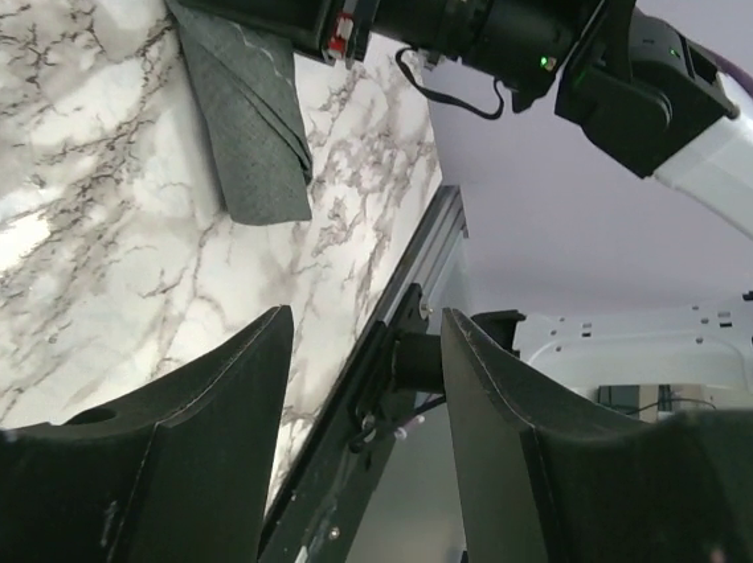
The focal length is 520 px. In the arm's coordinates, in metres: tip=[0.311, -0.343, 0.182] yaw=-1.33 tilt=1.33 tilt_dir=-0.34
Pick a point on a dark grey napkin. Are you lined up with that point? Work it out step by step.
Dark grey napkin: at (241, 68)
Spot straight below the gripper: (18, 308)
Error right in the picture ≈ 0.077 m
Error up in the picture ≈ 0.126 m
Picture right, in the arm's axes = (cos(yaw), sin(yaw)) = (cos(-1.33), sin(-1.33)) = (0.238, -0.971)
Picture up, in the arm's axes = (-sin(yaw), cos(yaw)) = (0.971, 0.238)
Move = error right · picture right + error up · picture up = 0.077 · (0.238, -0.971) + 0.126 · (0.971, 0.238) = (0.141, -0.045) m
Target = tip + move = (0.311, -0.343) + (0.141, -0.045) = (0.452, -0.388) m
Distance to move = √(0.141² + (-0.045)²) = 0.148 m
Lined up (within 0.02 m)? 0.148 ≥ 0.02, so no
